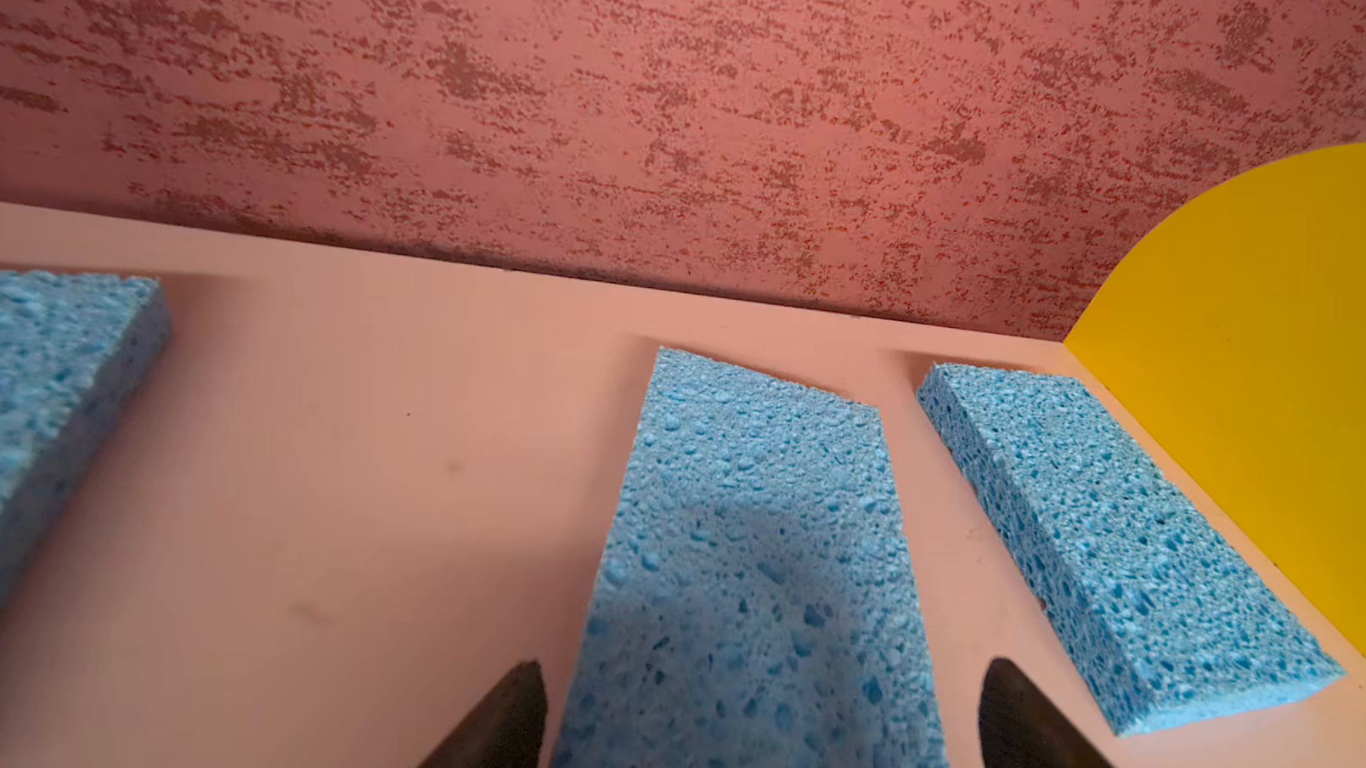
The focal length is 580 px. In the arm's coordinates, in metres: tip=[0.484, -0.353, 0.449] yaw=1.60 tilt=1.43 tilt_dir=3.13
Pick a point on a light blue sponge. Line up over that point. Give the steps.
Light blue sponge: at (747, 754)
Spot straight below the gripper: (737, 733)
Gap right in the image ≈ 0.002 m
Gap up in the image ≈ -0.003 m
Image right, in the arm's axes = (cos(yaw), sin(yaw)) = (cos(1.60), sin(1.60)) = (-0.029, 1.000)
Image up, in the arm's axes = (-sin(yaw), cos(yaw)) = (-1.000, -0.029)
Move = gap right · image right + gap up · image up = 0.002 · (-0.029, 1.000) + (-0.003) · (-1.000, -0.029) = (0.003, 0.002) m
Target = tip + move = (0.484, -0.353) + (0.003, 0.002) = (0.487, -0.351) m
Distance to move = √(0.003² + 0.002²) = 0.004 m
Lined up before the move (within 0.02 m)? 0.004 < 0.02, so yes
